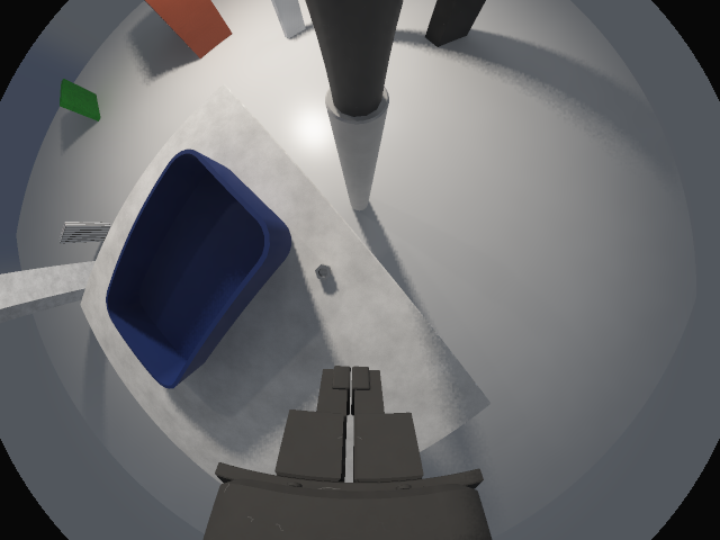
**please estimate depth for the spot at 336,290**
332 millimeters.

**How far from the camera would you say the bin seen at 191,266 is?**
326 millimeters.

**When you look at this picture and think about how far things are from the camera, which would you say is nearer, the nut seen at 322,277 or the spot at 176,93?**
The nut seen at 322,277.

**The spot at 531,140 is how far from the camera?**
1141 millimeters.

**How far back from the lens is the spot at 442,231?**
1209 millimeters.

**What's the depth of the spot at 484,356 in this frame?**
1285 millimeters.

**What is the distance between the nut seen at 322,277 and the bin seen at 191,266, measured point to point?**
215 millimeters.

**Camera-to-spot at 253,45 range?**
1067 millimeters.

